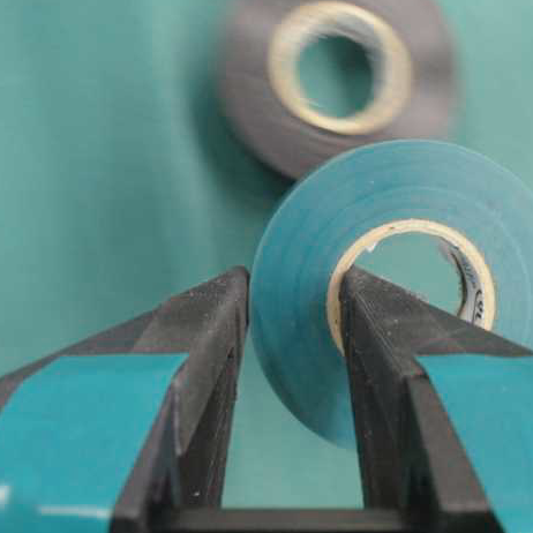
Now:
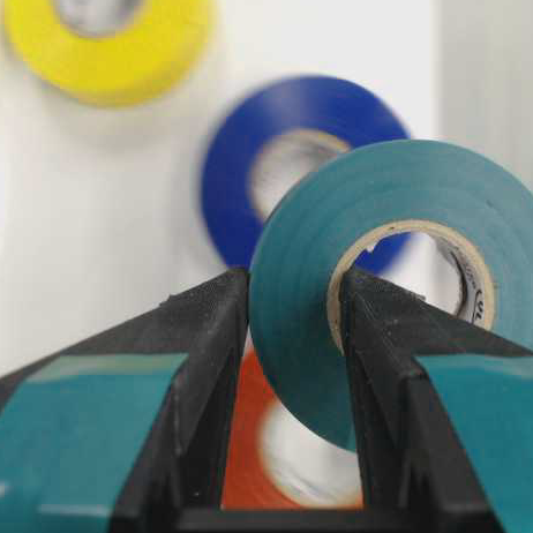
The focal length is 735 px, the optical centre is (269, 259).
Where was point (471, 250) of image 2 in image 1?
moved
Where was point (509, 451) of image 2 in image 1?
on the gripper
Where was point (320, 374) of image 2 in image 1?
moved
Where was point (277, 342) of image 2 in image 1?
moved
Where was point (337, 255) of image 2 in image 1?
moved
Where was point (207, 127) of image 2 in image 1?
out of view
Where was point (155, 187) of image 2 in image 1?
out of view
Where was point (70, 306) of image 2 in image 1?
out of view
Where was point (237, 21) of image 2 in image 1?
out of view
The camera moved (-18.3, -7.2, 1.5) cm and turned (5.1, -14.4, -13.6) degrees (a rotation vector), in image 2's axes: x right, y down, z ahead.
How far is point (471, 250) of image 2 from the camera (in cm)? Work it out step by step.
Same point in image 1: it moved, so can't triangulate
Depth by eye: about 14.3 cm
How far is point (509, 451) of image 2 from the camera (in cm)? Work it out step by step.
Same point in image 1: it moves with the camera, so can't triangulate
Depth by eye: about 7.2 cm
